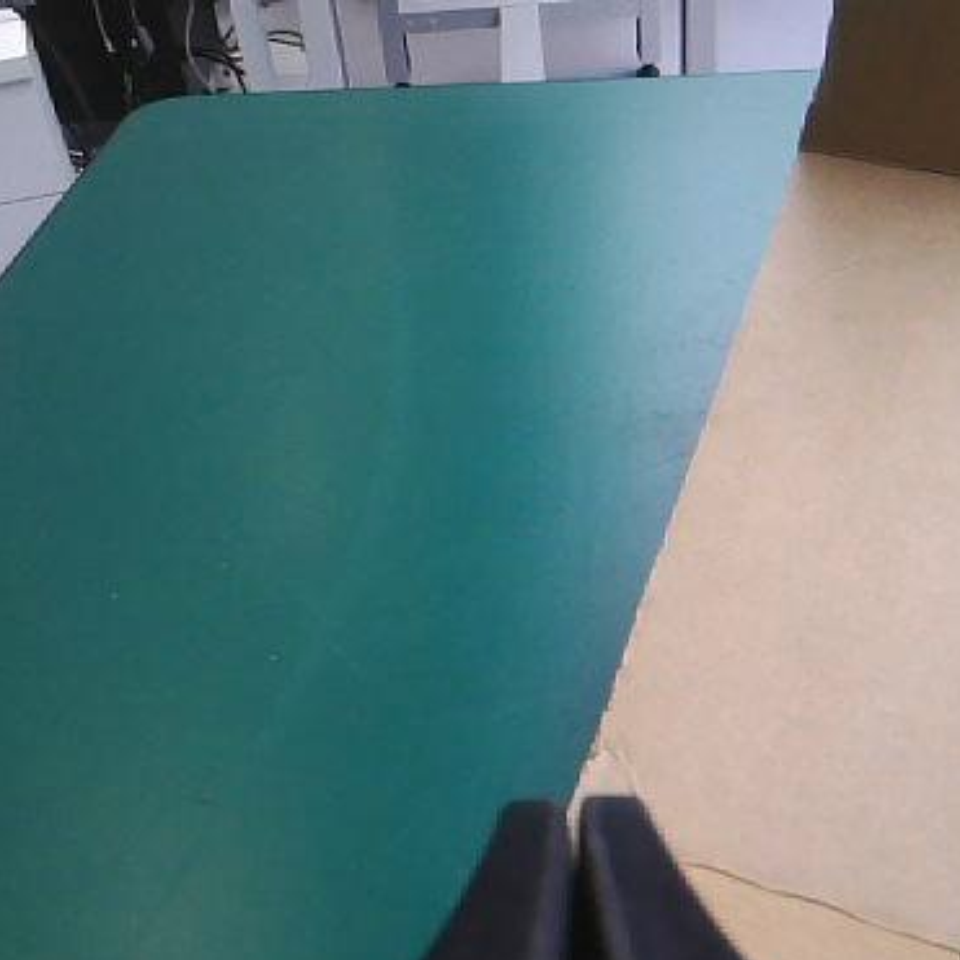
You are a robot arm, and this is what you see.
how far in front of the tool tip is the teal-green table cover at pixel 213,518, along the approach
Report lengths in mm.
The forward distance from the fingertips along the gripper's pointing direction to the teal-green table cover at pixel 213,518 is 314 mm.
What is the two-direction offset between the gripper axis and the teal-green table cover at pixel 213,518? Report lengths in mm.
To line the gripper up with the teal-green table cover at pixel 213,518 in its own frame, it should move 119 mm left and 71 mm down.
